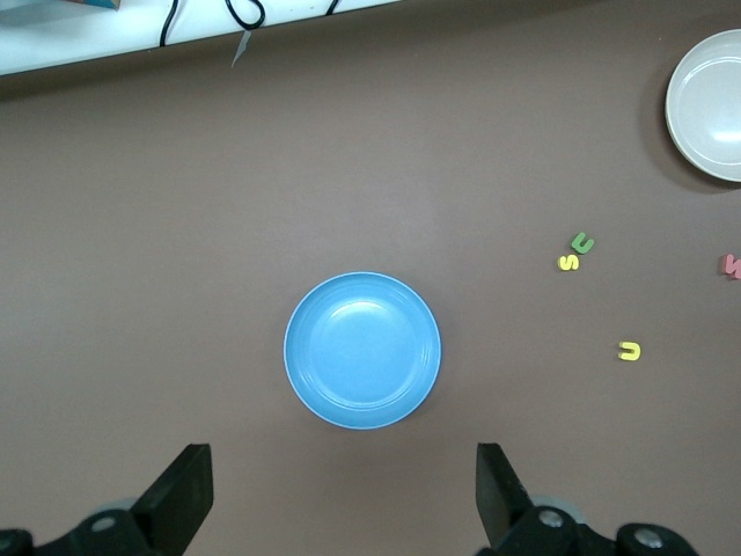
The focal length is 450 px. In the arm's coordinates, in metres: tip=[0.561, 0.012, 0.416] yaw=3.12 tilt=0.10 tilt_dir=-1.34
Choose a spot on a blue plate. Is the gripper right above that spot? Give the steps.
Blue plate: pixel (361, 348)
Spot straight below the gripper: (374, 332)
Gap right in the image ~ -0.017 m
Gap up in the image ~ -0.020 m
Image right, in the arm's axes = (cos(yaw), sin(yaw)) = (cos(3.12), sin(3.12)) = (-1.000, 0.022)
Image up, in the arm's axes = (-sin(yaw), cos(yaw)) = (-0.022, -1.000)
Move = gap right * image right + gap up * image up = -0.017 * (-1.000, 0.022) + (-0.020) * (-0.022, -1.000) = (0.017, 0.020) m
Target = tip + move = (0.561, 0.012) + (0.017, 0.020) = (0.578, 0.032) m
Distance to move = sqrt(0.017**2 + 0.020**2) = 0.026 m
Lined up (within 0.02 m)? 0.026 >= 0.02, so no
